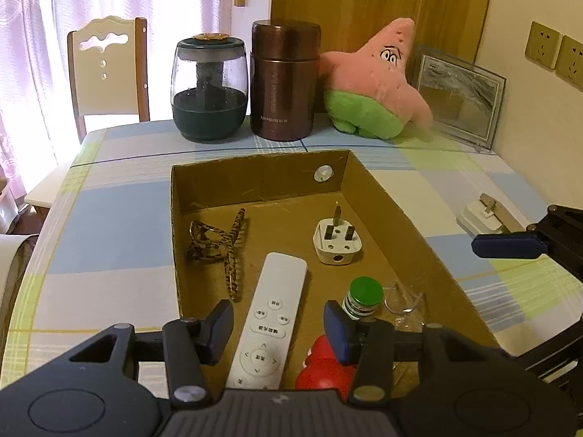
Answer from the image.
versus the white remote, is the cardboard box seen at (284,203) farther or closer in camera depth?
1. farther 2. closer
1.
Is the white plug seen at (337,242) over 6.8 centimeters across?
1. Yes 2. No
2.
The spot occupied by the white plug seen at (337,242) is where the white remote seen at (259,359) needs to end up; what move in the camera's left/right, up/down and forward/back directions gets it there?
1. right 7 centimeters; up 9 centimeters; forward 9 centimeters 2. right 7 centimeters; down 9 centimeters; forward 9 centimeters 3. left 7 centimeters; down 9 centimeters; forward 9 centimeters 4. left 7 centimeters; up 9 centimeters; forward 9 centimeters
1.
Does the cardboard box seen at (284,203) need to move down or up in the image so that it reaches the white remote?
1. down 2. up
1.
